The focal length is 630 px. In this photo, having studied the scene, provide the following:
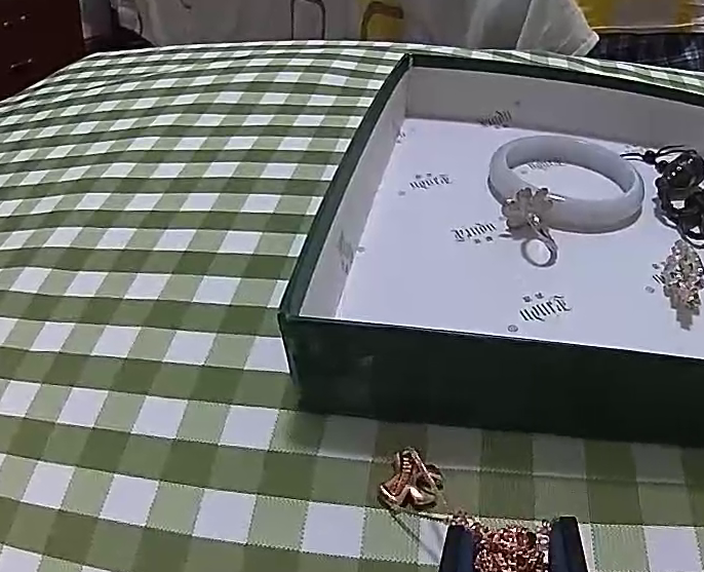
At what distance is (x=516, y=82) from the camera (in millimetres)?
307

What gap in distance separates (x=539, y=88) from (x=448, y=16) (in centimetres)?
33.8

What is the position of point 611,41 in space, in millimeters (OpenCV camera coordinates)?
(239, -251, 555)

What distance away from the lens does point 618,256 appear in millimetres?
228

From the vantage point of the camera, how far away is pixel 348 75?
0.38 metres

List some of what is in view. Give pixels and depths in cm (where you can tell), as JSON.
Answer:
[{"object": "dark nightstand", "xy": [11, 8]}, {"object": "brooch", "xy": [683, 275], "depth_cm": 21.0}, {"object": "white bangle", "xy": [569, 181]}]

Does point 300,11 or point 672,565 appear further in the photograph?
point 300,11

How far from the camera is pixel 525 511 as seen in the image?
14.6cm

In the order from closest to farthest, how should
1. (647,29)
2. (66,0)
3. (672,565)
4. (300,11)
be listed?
(672,565) < (647,29) < (300,11) < (66,0)

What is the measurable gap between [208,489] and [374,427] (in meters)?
0.05

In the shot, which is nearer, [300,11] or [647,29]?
[647,29]

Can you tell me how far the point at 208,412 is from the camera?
17.9 cm

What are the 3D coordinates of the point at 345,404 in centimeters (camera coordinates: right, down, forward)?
(-0.2, 3.2, 17.2)

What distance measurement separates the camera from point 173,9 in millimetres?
1305

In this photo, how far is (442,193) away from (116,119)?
0.716 feet

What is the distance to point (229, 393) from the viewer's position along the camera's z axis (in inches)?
7.25

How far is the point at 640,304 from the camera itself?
0.20 m

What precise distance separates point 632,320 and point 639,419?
55mm
